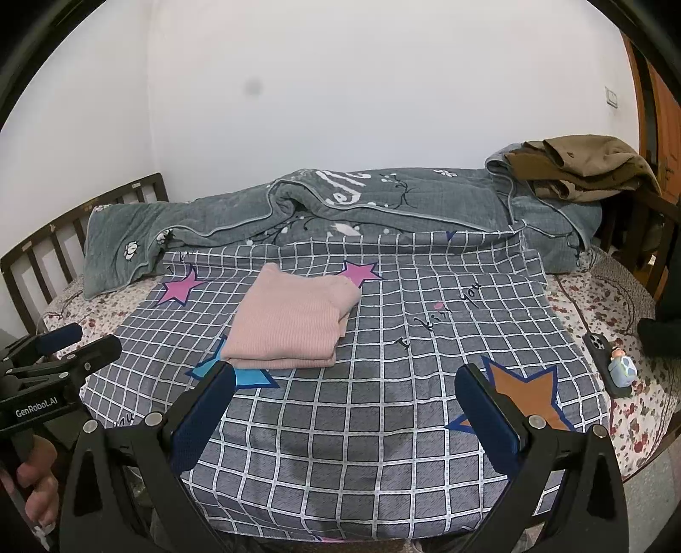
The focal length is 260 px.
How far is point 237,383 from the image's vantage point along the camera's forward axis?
0.35m

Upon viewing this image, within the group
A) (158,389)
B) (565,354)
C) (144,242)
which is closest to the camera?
(565,354)

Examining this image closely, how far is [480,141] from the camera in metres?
0.78

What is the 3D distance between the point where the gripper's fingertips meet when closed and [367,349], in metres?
0.27

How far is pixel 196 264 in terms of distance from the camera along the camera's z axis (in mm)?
659

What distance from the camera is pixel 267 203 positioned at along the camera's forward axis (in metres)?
0.71

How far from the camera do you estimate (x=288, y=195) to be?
2.161 feet

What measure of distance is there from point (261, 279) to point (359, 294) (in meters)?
0.20

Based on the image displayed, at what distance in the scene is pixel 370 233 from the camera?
2.100ft

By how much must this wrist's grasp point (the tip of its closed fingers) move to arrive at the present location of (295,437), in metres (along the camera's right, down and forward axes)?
(-0.063, 0.145, 0.153)

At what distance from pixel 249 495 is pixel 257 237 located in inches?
24.52

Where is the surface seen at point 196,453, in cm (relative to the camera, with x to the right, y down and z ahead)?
(-5.2, 5.7, 6.7)

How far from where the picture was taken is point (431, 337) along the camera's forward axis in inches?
15.49

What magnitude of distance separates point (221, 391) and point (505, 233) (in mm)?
659

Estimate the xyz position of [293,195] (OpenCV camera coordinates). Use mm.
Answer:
(-138, -252, 659)

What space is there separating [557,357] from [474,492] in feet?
0.81

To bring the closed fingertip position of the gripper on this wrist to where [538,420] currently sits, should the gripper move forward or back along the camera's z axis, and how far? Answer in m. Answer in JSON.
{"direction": "back", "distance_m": 0.069}

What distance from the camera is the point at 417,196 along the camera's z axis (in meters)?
0.66

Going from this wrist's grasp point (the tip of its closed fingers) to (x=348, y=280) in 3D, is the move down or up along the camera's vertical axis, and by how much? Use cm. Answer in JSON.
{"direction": "up", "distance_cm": 5.3}

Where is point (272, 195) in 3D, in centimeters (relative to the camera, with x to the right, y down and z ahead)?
(-20.3, -26.2, 67.3)

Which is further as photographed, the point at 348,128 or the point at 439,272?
the point at 348,128

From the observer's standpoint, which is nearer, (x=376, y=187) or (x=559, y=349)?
(x=559, y=349)

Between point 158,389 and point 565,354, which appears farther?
point 158,389

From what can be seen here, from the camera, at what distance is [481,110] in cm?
71.7

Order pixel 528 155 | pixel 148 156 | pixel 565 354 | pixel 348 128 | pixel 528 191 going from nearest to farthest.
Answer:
pixel 565 354, pixel 528 155, pixel 528 191, pixel 348 128, pixel 148 156

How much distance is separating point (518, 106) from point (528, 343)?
94.0cm

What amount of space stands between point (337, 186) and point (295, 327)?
1.741 feet
